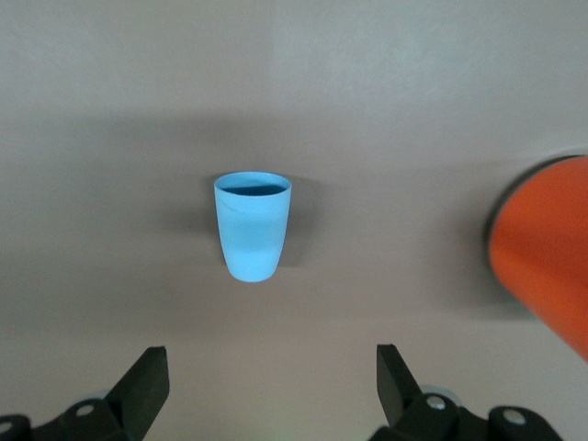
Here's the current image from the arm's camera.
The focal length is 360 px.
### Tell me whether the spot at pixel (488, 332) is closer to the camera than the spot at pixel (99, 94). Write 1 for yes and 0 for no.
0

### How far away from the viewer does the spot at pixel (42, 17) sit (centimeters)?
33.7 centimetres.

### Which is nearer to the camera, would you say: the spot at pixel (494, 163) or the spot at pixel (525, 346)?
The spot at pixel (494, 163).

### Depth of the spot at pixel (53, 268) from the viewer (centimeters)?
44.1 centimetres.

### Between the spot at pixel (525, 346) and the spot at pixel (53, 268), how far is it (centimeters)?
62.1 centimetres.

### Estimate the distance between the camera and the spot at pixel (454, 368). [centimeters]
48.7 centimetres.

